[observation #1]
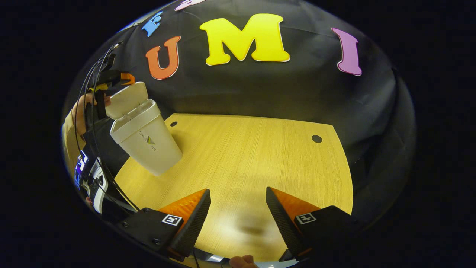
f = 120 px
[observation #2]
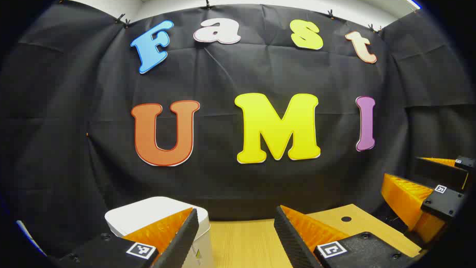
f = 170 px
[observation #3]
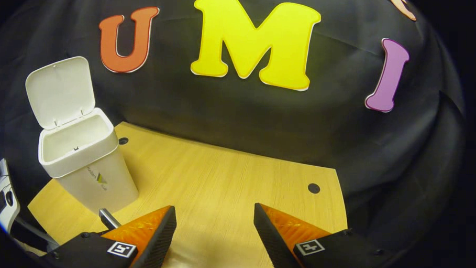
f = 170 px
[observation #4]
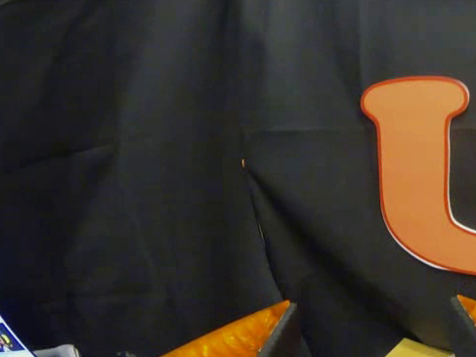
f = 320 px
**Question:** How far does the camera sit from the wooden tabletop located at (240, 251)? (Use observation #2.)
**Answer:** 44.5 centimetres

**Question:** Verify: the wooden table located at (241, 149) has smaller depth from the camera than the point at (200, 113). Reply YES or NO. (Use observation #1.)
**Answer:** YES

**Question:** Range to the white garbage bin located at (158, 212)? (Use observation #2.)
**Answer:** 30.6 centimetres

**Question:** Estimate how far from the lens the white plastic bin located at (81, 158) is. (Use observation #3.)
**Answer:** 22.7 centimetres

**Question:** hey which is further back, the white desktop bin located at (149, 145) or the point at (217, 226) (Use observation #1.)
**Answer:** The white desktop bin located at (149, 145)

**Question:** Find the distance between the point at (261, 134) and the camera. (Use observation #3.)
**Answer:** 63.7 centimetres

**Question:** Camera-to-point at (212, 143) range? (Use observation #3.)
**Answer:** 73.9 centimetres

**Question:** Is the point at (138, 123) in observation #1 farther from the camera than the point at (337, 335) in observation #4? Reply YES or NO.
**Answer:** NO

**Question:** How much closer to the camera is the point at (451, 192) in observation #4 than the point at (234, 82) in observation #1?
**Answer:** 24.7 centimetres

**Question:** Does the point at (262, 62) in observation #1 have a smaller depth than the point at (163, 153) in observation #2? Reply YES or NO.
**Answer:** YES

